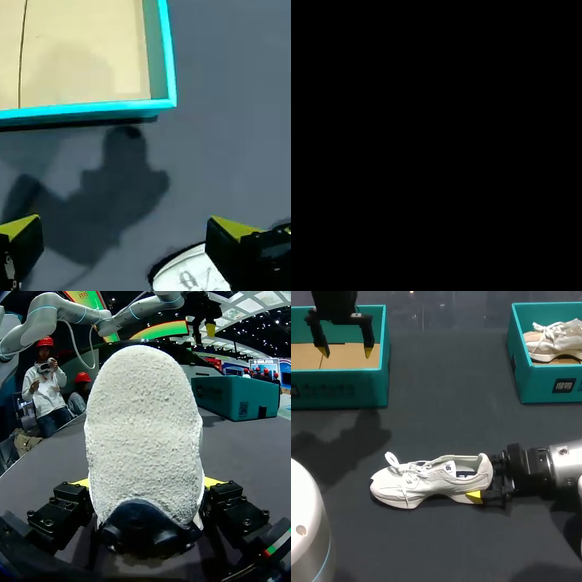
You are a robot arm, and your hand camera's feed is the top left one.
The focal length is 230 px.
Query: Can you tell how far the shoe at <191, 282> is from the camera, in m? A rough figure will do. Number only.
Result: 0.32
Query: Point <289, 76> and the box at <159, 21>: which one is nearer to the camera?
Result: box at <159, 21>
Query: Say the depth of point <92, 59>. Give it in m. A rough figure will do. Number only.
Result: 0.33
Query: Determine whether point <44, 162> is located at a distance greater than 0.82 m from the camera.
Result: No
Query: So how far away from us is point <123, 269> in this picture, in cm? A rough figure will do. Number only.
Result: 37
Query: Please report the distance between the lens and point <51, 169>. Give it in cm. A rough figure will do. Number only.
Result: 34
